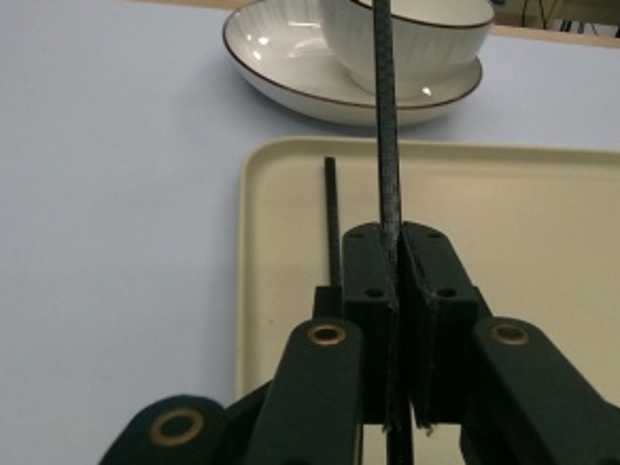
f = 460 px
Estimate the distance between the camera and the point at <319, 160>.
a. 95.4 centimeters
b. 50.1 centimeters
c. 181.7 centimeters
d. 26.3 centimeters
d. 26.3 centimeters

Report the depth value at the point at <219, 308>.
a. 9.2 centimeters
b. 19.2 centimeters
b. 19.2 centimeters

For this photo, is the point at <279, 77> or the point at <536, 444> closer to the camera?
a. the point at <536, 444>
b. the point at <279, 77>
a. the point at <536, 444>

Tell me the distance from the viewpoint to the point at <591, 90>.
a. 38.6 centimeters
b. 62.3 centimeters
a. 38.6 centimeters

